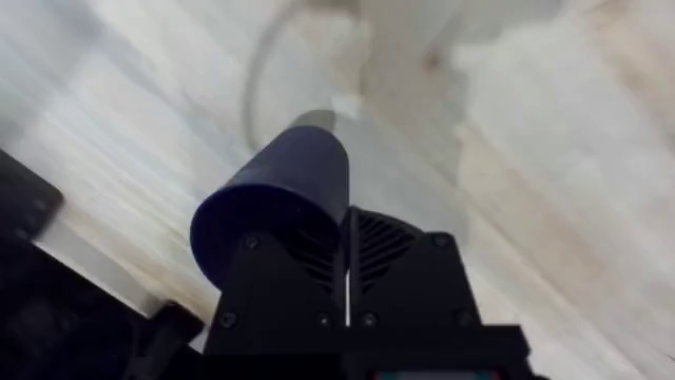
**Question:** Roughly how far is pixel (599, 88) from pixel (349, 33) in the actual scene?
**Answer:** 185 millimetres.

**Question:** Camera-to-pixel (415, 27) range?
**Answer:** 267 millimetres.

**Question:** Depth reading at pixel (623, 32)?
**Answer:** 262 millimetres.

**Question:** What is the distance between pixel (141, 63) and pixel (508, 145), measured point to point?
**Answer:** 286 millimetres.

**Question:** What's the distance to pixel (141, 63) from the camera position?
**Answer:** 287 millimetres.

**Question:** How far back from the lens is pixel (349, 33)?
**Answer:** 271 millimetres.

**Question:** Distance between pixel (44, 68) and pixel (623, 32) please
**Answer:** 419 millimetres.

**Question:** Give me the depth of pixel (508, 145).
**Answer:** 301 millimetres.

